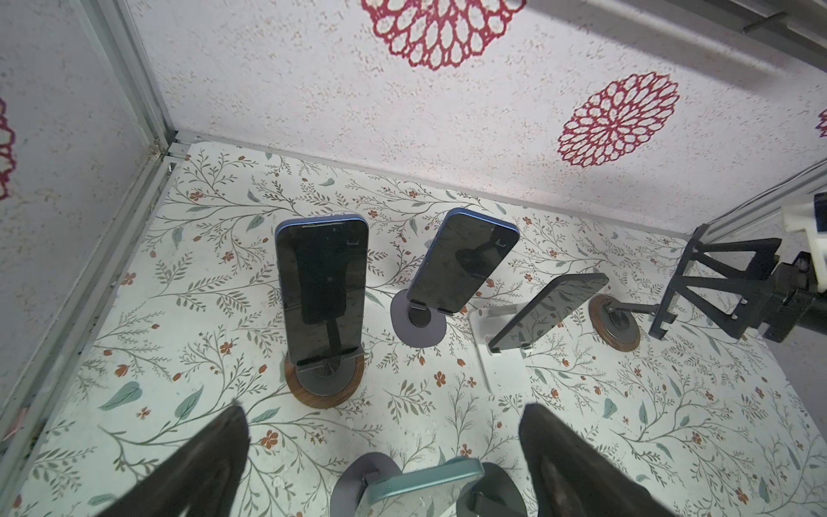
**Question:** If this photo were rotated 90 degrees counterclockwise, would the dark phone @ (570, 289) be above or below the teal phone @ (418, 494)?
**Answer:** above

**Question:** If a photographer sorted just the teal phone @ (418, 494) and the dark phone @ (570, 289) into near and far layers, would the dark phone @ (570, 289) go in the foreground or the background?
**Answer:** the background

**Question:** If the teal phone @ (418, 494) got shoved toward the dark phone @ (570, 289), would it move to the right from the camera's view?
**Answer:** yes

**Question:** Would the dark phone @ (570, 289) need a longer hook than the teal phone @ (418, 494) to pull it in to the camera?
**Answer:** yes

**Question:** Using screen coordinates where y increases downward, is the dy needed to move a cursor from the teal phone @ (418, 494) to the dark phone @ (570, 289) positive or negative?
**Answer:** negative

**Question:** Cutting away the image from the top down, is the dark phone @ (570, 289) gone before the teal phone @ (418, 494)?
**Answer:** yes

